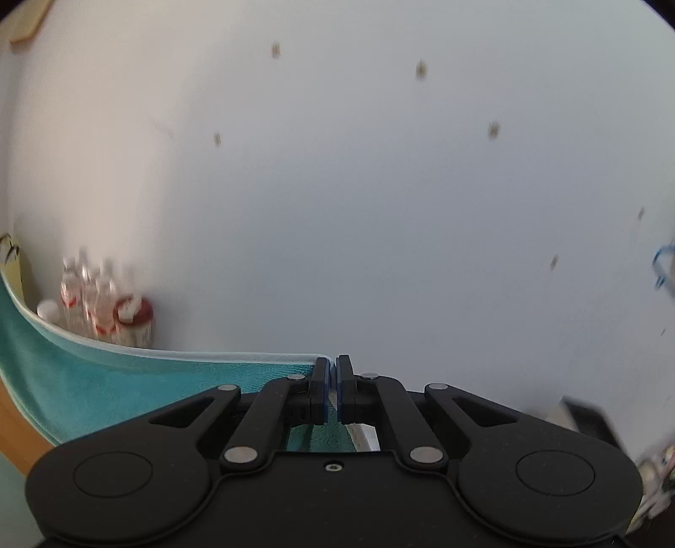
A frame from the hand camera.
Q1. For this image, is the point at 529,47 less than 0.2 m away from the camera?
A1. Nope.

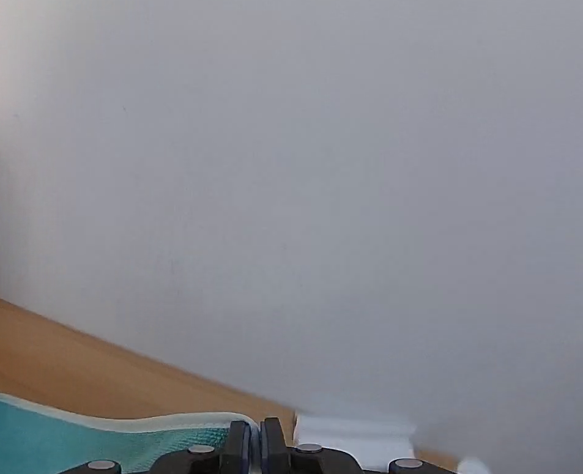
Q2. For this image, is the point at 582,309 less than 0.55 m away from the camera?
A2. Yep.

